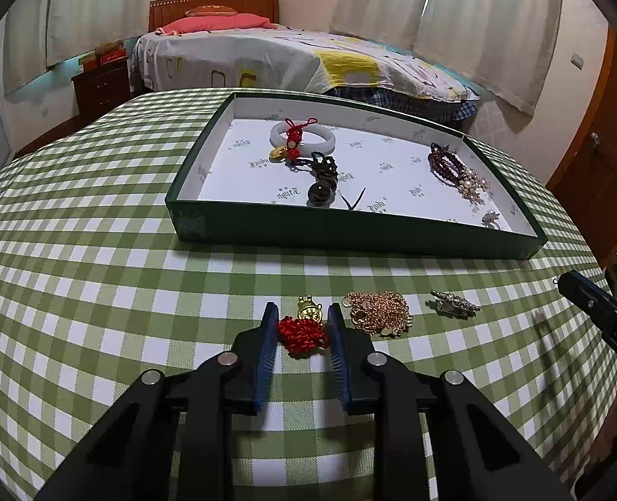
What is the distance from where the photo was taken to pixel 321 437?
9.3cm

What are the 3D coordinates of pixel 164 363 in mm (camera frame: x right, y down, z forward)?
(-71, 56, 102)

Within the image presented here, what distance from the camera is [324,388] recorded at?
0.359 feet

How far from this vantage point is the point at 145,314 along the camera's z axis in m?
0.115

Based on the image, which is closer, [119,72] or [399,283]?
[399,283]

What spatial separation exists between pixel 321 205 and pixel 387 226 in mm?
59

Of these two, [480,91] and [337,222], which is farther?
[480,91]

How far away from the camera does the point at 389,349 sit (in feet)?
0.416

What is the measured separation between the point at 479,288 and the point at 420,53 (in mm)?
1876

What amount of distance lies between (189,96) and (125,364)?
46.7 cm

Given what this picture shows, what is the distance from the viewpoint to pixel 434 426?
0.192 feet

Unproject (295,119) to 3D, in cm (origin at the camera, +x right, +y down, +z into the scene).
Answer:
(-1.6, -16.1, 28.4)

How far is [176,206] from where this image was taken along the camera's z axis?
0.125 m

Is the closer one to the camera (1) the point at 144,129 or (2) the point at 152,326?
(2) the point at 152,326

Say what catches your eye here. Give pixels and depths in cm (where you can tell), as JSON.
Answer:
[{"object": "dark bead charm", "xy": [323, 184], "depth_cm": 18.4}, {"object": "silver leaf brooch", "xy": [454, 303], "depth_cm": 14.0}, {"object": "green tray", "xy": [357, 238], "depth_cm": 15.5}, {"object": "red knot charm", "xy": [302, 332], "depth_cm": 11.7}, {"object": "checked tablecloth", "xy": [97, 292], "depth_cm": 11.5}, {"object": "white bangle", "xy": [302, 134]}]

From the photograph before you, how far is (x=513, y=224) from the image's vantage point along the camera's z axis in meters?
0.222

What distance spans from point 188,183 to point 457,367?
0.685ft

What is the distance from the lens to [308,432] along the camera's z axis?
0.309ft
